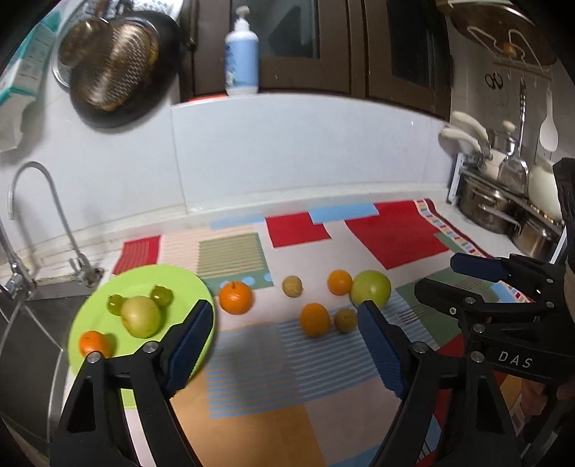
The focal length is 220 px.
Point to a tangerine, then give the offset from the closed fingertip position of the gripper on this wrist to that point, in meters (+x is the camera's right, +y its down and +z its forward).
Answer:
(235, 297), offset (-0.055, 0.025, 0.108)

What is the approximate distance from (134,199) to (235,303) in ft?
0.99

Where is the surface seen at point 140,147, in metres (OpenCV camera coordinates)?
(-0.255, -0.171, 0.301)

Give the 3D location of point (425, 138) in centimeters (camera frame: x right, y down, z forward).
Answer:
(36.1, -27.2, 43.5)

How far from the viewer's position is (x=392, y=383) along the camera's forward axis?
64 mm

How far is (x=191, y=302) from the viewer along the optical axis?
9.86 inches

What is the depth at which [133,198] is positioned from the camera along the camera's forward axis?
1.138ft

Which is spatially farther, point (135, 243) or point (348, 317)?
point (135, 243)

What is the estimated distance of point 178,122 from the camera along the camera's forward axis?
0.988 feet

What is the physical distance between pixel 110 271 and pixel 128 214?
4.66 inches

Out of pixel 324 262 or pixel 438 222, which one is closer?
pixel 324 262

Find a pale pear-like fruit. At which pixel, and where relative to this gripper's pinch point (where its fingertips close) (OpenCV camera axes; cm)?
[141, 317], offset (-15.5, 4.4, 6.2)

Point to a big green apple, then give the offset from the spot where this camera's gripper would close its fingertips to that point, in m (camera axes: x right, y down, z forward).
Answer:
(370, 289), offset (0.096, 0.016, 0.101)

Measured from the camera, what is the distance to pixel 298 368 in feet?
0.63

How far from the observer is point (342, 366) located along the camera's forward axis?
0.19 meters

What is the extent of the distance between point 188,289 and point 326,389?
0.20m

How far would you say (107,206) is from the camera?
33.4 cm

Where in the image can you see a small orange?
(93,343)

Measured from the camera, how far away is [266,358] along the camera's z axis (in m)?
0.20

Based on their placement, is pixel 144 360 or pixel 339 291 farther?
pixel 339 291

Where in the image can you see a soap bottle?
(241,54)

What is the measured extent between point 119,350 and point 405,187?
650 millimetres

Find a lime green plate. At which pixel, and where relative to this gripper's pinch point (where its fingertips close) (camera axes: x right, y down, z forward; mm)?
[107, 287], offset (-270, 32, 122)
